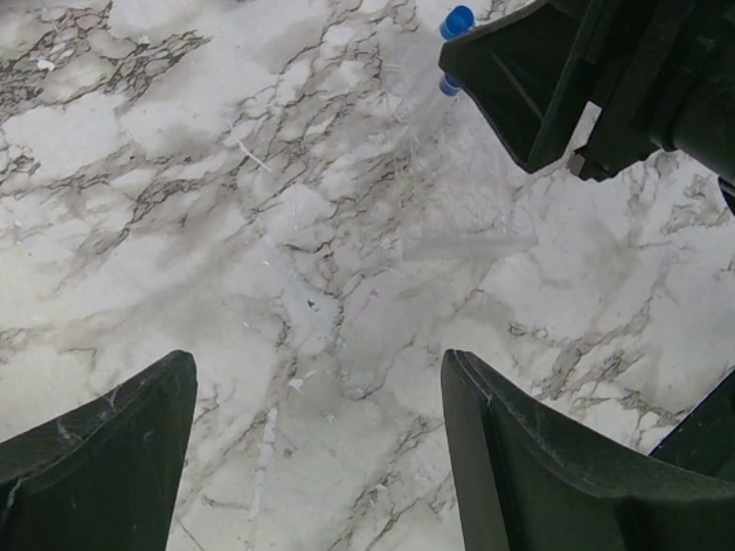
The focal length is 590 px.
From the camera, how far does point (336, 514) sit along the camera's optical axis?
32.7 cm

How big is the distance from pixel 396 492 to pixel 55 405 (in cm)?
19.0

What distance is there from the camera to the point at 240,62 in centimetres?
35.6

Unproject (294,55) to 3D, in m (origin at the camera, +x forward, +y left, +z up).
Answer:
(0.369, 0.045, 0.137)

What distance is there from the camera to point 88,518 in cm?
8.3

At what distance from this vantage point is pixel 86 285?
0.306m

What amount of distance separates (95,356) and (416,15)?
29.7 centimetres

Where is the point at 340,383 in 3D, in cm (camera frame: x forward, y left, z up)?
(34.1, 1.6, -6.2)

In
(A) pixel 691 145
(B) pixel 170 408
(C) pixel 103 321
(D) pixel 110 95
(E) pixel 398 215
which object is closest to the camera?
(B) pixel 170 408

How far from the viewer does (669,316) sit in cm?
42.9

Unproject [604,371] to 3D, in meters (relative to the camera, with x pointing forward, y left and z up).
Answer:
(0.402, -0.159, -0.065)

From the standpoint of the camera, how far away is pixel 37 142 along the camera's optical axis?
310 millimetres

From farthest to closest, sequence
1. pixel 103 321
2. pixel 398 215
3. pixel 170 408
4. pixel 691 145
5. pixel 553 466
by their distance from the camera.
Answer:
pixel 398 215, pixel 103 321, pixel 691 145, pixel 170 408, pixel 553 466

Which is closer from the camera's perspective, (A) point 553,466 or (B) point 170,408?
(A) point 553,466

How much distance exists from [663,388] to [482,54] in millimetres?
283

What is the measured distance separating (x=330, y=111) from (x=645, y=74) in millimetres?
213

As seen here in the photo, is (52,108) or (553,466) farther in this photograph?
(52,108)

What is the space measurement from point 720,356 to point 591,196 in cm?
15.3

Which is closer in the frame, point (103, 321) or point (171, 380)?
point (171, 380)

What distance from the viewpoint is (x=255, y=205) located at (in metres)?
0.344

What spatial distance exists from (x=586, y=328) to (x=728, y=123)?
0.235m

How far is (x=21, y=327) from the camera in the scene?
292mm

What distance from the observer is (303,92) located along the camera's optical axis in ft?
1.202
